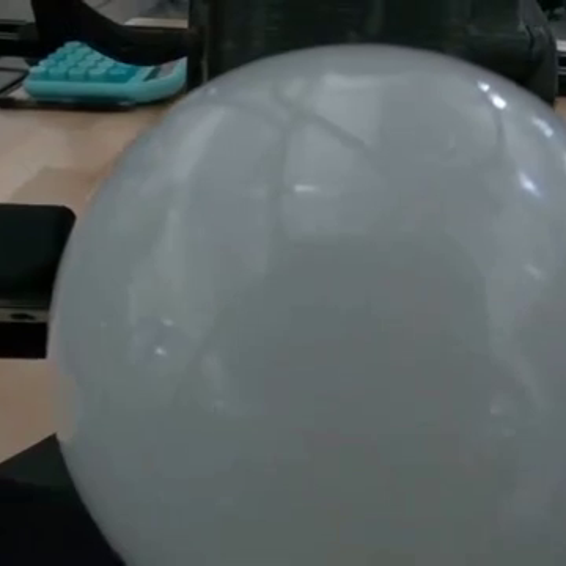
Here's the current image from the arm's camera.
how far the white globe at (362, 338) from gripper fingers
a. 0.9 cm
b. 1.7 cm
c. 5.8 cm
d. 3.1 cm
c
